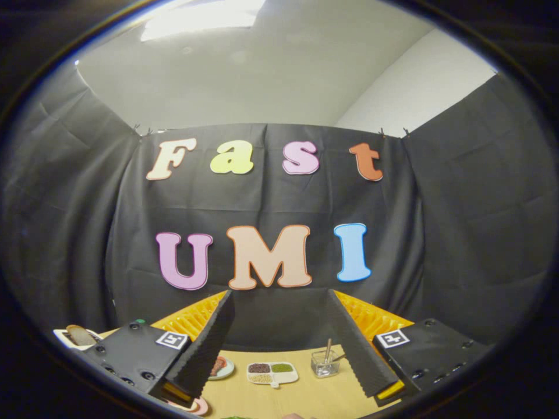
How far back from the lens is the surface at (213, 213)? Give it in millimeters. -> Depth: 733 millimeters.
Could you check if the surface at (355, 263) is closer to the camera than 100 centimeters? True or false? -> True.
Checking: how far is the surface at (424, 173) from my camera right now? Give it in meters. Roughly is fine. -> Around 0.67 meters.
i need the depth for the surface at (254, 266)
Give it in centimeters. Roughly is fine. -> Approximately 68 centimeters.
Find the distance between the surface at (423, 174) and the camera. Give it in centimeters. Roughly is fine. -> I'd say 67 centimeters.
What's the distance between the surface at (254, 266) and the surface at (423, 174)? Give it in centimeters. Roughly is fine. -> approx 86 centimeters
